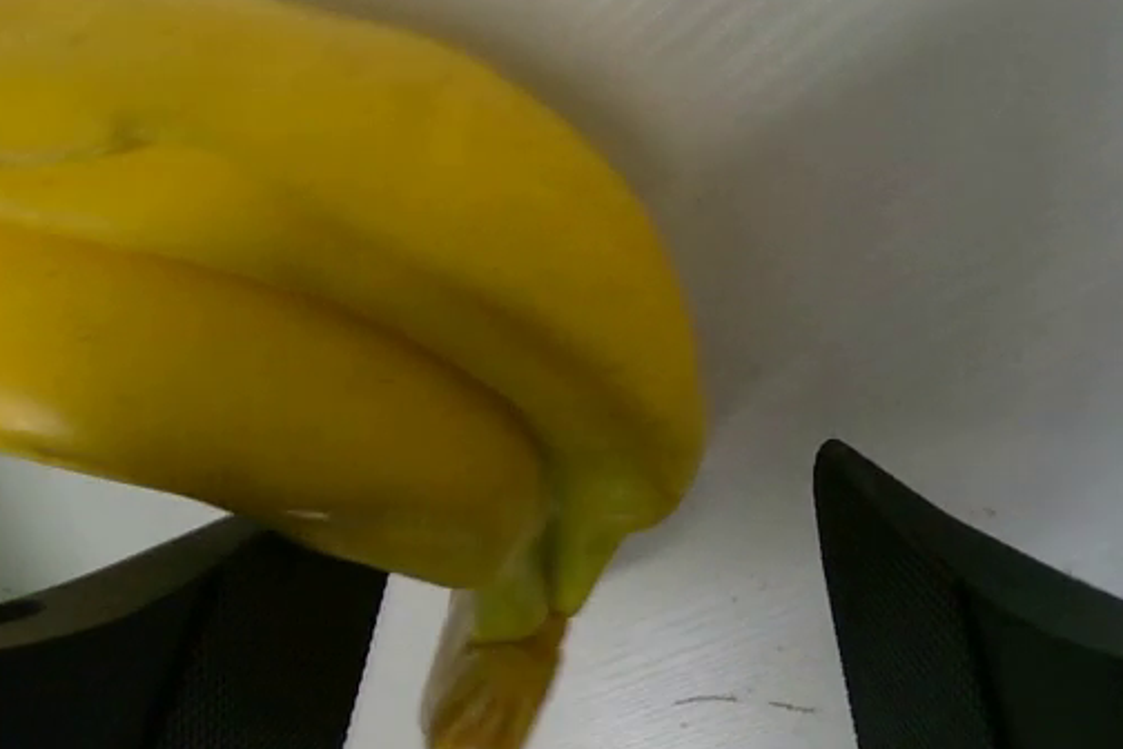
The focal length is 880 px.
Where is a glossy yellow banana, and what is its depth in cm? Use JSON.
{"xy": [268, 253], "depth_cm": 8.3}
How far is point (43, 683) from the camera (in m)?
0.060
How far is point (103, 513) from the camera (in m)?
0.191
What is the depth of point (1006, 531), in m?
0.176
